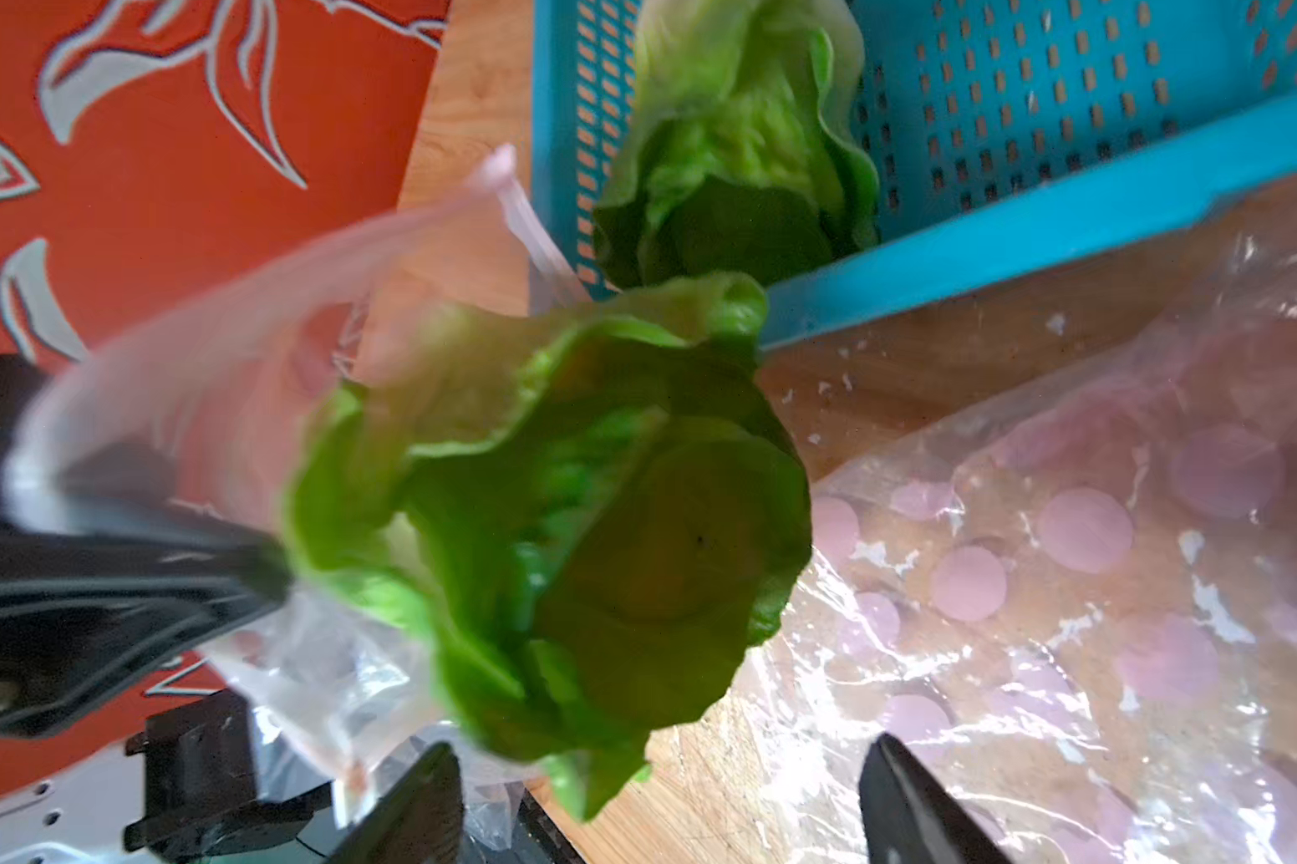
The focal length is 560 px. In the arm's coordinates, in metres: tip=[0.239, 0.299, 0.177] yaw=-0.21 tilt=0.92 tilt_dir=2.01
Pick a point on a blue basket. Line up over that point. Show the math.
Blue basket: pixel (1076, 98)
Spot straight below the gripper: (930, 669)
Gap right in the picture ≈ 0.071 m
Gap up in the picture ≈ 0.197 m
Picture right, in the arm's axes = (cos(yaw), sin(yaw)) = (cos(-0.21), sin(-0.21)) = (0.978, -0.208)
Picture up, in the arm's axes = (-sin(yaw), cos(yaw)) = (0.208, 0.978)
Move = gap right × picture right + gap up × picture up = 0.071 × (0.978, -0.208) + 0.197 × (0.208, 0.978) = (0.110, 0.178) m
Goal = tip + move = (0.239, 0.299) + (0.110, 0.178) = (0.349, 0.477) m
Distance to move = √(0.110² + 0.178²) = 0.209 m
Lined up before moving (within 0.02 m)? 0.209 ≥ 0.02, so no
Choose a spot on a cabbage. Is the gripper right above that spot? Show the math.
Cabbage: pixel (742, 185)
Spot straight below the gripper: (930, 669)
Gap right in the picture ≈ -0.015 m
Gap up in the picture ≈ 0.144 m
Picture right, in the arm's axes = (cos(yaw), sin(yaw)) = (cos(-0.21), sin(-0.21)) = (0.978, -0.208)
Picture up, in the arm's axes = (-sin(yaw), cos(yaw)) = (0.208, 0.978)
Move = gap right × picture right + gap up × picture up = -0.015 × (0.978, -0.208) + 0.144 × (0.208, 0.978) = (0.015, 0.144) m
Goal = tip + move = (0.239, 0.299) + (0.015, 0.144) = (0.254, 0.443) m
Distance to move = √(0.015² + 0.144²) = 0.145 m
Lined up (within 0.02 m)? 0.145 ≥ 0.02, so no
